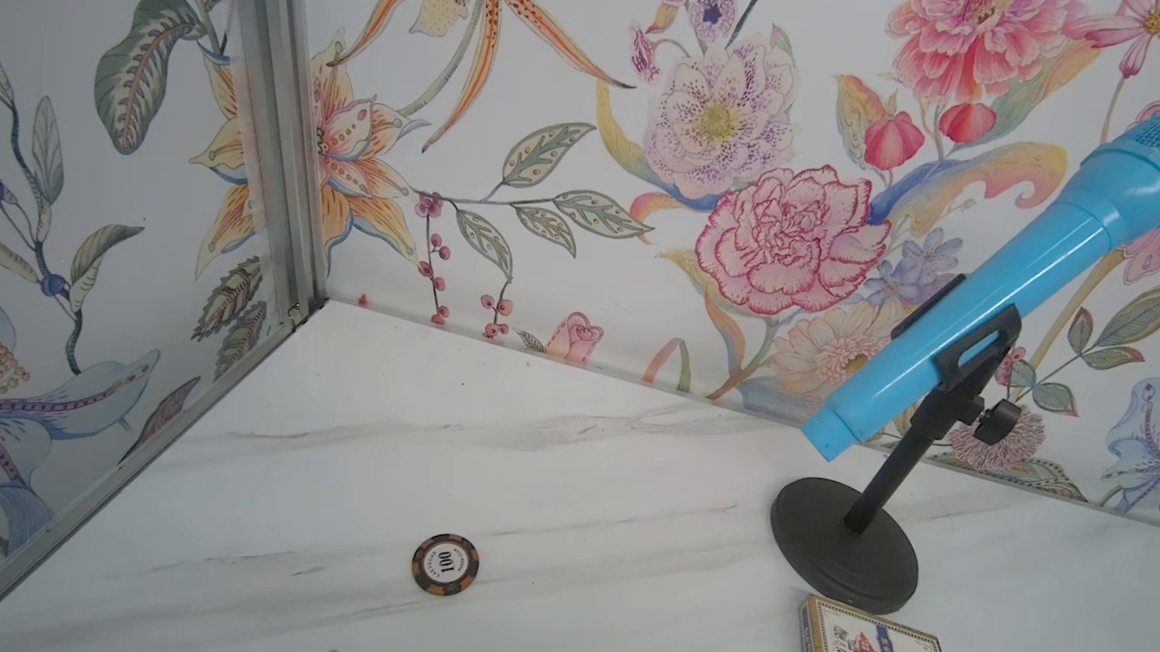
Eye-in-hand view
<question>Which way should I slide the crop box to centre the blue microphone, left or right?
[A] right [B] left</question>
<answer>A</answer>
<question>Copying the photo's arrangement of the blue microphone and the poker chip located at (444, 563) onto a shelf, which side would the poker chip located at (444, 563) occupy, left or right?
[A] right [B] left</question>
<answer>B</answer>
